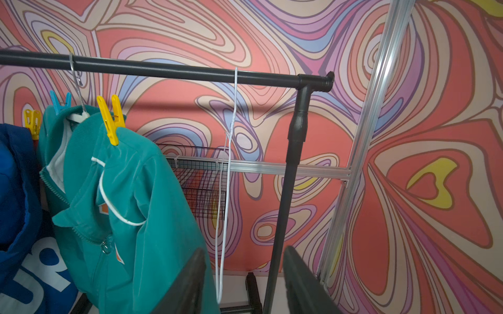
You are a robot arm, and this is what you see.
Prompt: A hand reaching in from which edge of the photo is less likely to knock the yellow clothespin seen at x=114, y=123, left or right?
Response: right

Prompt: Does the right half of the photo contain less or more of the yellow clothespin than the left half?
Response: less

